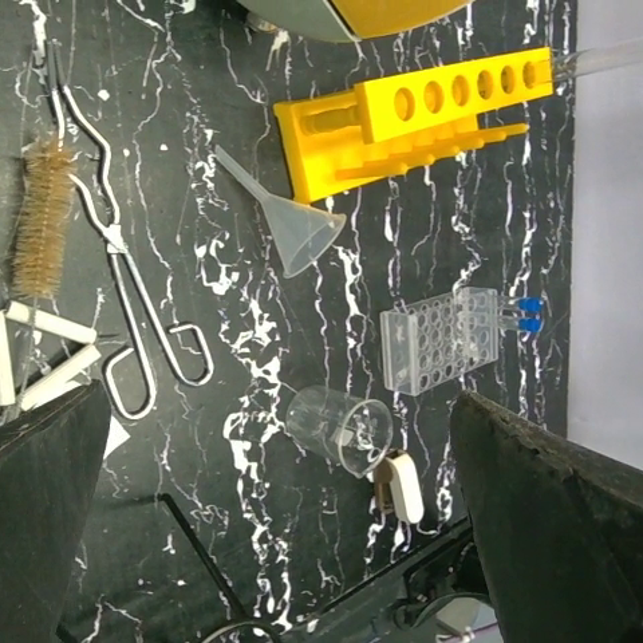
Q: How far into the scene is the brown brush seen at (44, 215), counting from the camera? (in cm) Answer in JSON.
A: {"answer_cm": 32.5}
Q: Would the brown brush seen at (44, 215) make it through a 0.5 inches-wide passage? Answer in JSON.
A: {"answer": false}
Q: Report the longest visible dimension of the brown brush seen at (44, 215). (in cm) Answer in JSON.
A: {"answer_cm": 9.3}
